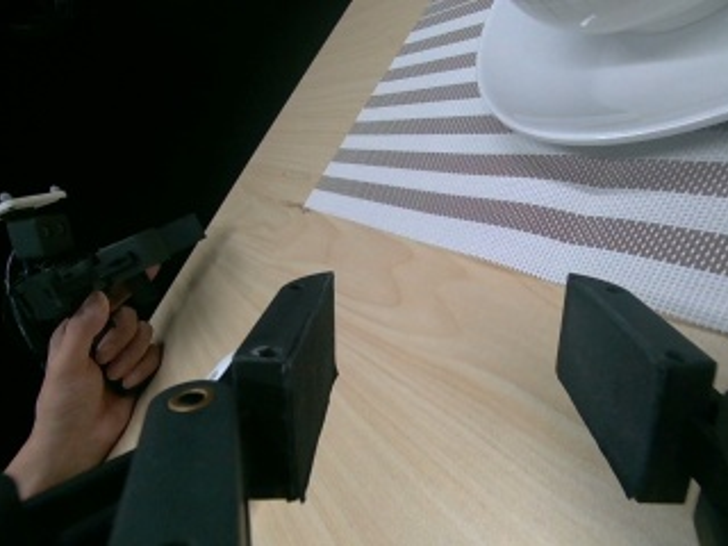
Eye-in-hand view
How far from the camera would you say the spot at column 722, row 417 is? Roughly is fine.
The spot at column 722, row 417 sits 6 cm from the camera.
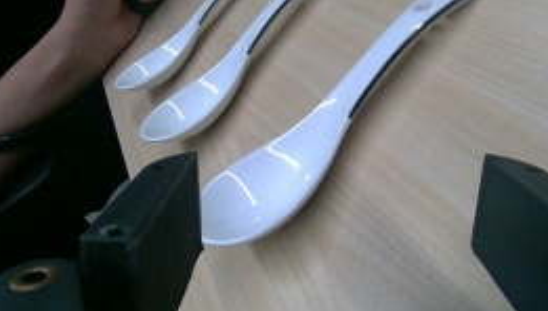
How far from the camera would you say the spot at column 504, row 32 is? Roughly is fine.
The spot at column 504, row 32 sits 14 cm from the camera.
